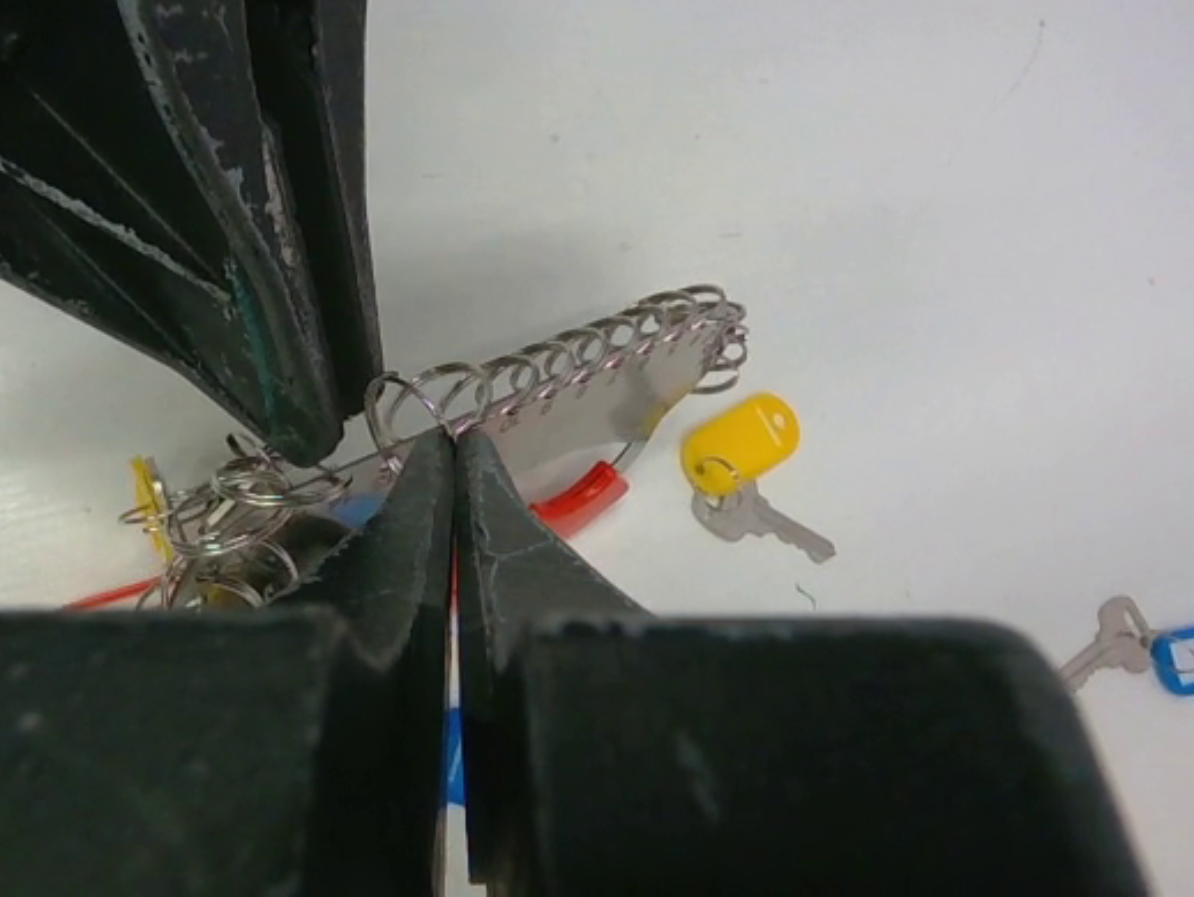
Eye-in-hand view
is the yellow-tagged key at (752,436) down or up from the blue-tagged key at (1176,660) in the frame
A. up
B. down
Answer: A
Relative to the yellow-tagged key at (752,436), tell me if the blue-tagged key at (1176,660) is right or left in the image.
A. right
B. left
Answer: A
Is the 4 cm finger gap wide enough to fit the yellow-tagged key at (752,436)?
A. Yes
B. No
Answer: A
